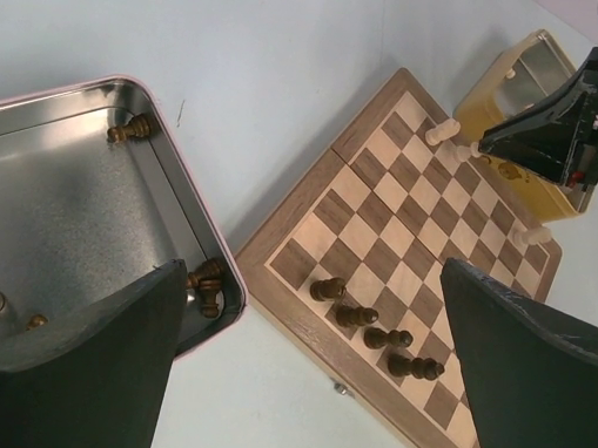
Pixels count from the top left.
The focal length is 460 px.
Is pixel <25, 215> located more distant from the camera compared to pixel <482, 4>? no
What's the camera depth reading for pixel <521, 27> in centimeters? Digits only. 61.6
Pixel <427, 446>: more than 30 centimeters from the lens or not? yes
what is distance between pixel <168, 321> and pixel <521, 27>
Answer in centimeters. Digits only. 66.9
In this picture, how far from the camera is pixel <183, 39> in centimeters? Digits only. 38.0
